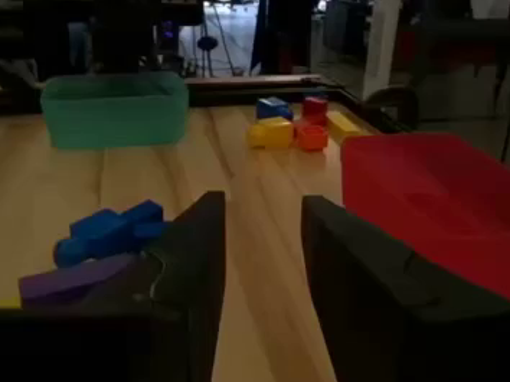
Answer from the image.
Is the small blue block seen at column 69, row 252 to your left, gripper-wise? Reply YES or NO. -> YES
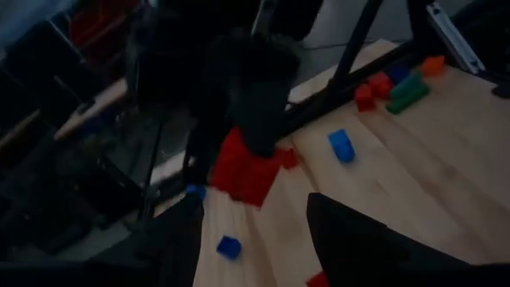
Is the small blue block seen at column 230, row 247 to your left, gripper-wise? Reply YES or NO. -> YES
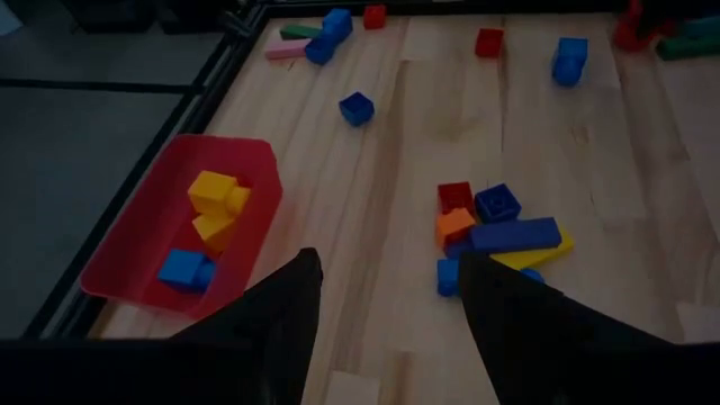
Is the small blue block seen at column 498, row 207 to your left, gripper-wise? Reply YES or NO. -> NO
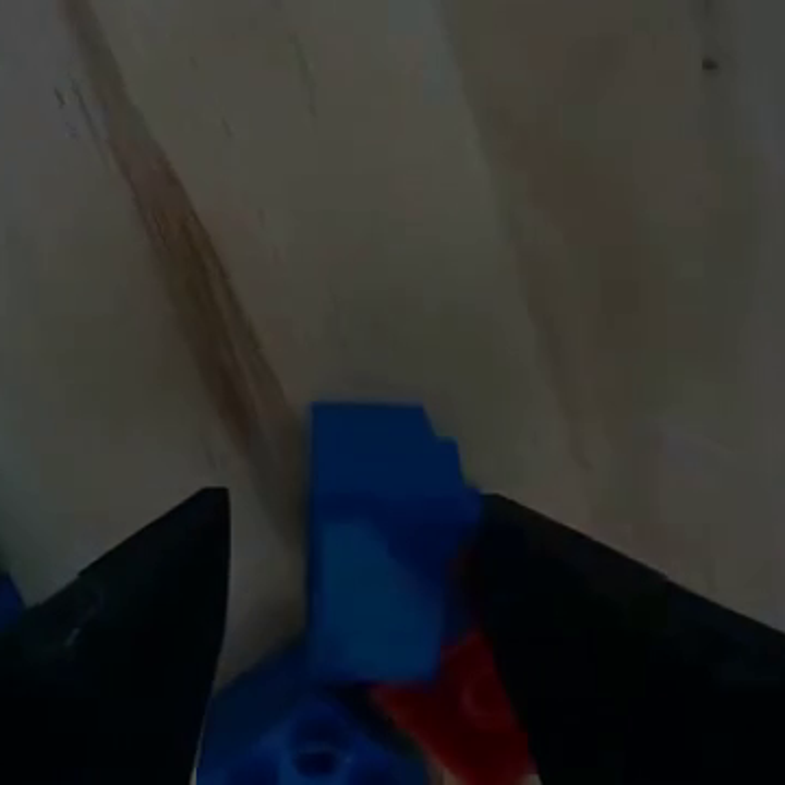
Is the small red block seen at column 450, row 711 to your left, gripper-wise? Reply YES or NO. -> NO
